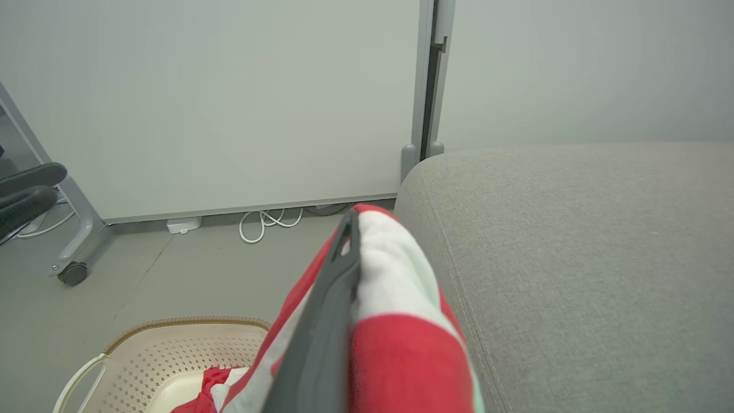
farther from lens, the castered panel leg at (73, 270) or the basket at (183, 324):
castered panel leg
closer: the spot at pixel (349, 139) or the seat at (573, 240):
seat at (573, 240)
measured depth of the spot at pixel (263, 273) (inches):
28.9
